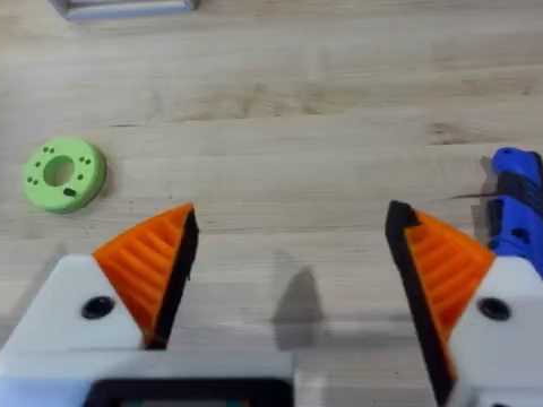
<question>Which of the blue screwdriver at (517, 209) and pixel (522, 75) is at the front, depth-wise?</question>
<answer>the blue screwdriver at (517, 209)</answer>
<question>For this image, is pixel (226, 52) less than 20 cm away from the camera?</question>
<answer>no</answer>
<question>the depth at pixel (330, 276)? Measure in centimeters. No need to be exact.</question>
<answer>41 cm</answer>
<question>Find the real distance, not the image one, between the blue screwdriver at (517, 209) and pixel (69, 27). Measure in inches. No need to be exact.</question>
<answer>23 in</answer>
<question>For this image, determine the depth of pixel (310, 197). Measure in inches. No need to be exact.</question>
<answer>17 in</answer>
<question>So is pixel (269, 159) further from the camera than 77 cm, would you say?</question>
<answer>no</answer>
